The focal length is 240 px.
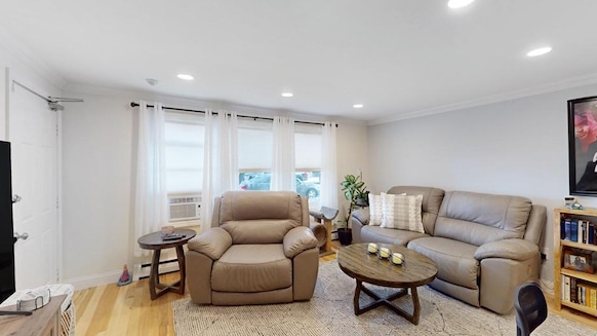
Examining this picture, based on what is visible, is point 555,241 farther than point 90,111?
No

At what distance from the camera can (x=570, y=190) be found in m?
2.46

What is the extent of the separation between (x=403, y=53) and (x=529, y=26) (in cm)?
75

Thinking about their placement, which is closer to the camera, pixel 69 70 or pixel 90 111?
pixel 69 70

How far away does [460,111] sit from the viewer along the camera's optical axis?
11.3 ft

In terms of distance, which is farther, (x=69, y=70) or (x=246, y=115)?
(x=246, y=115)

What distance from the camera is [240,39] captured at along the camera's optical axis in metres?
1.73

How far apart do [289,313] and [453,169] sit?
3.00 metres

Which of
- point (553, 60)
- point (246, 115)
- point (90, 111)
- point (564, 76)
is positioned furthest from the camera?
point (246, 115)

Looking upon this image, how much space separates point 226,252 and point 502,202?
3.17 m

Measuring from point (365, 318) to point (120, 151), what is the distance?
3264 millimetres

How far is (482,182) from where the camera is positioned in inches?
127

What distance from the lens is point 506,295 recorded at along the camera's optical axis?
7.11 feet

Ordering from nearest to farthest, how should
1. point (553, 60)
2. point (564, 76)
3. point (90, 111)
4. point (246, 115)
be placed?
point (553, 60) → point (564, 76) → point (90, 111) → point (246, 115)

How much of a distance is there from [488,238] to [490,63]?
6.15 ft

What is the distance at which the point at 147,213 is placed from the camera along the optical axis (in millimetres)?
3054

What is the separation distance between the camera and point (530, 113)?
2756 mm

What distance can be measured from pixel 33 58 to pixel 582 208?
5.04 m

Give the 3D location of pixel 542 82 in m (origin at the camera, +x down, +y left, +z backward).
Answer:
(-0.92, -2.62, -2.54)

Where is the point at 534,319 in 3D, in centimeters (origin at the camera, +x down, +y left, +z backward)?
(66, -104, -105)

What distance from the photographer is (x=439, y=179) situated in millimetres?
3732

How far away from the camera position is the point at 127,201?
3.07 metres

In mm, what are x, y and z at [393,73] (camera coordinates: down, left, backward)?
(-919, -925, -2337)
